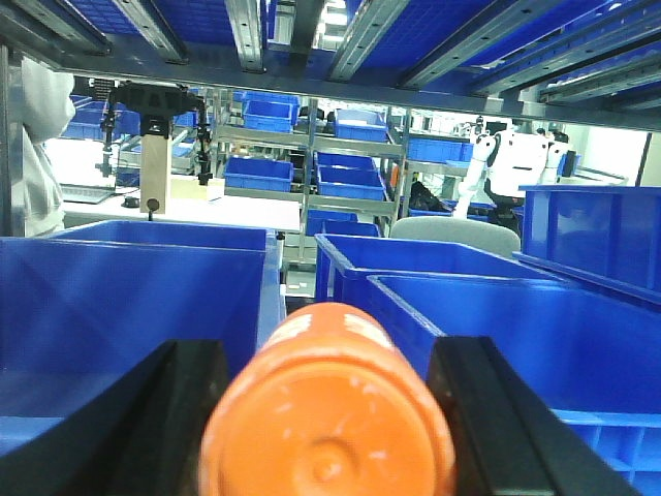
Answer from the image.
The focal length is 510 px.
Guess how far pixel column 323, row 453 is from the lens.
8.7 cm
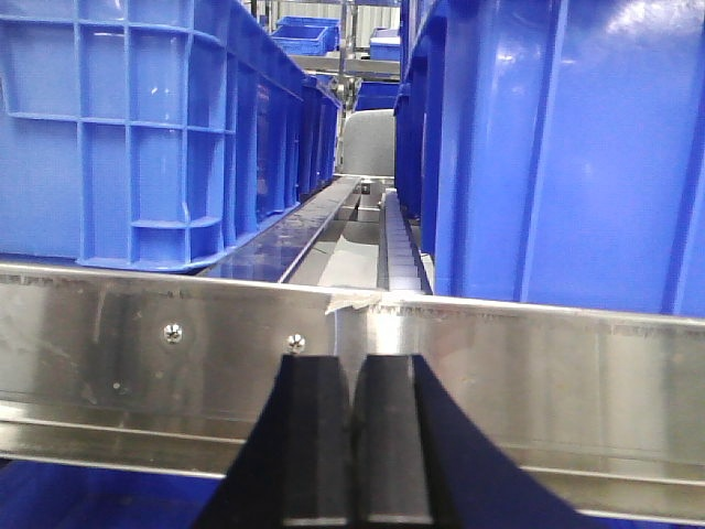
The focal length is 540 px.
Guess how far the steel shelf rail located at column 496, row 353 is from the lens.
24.2 cm
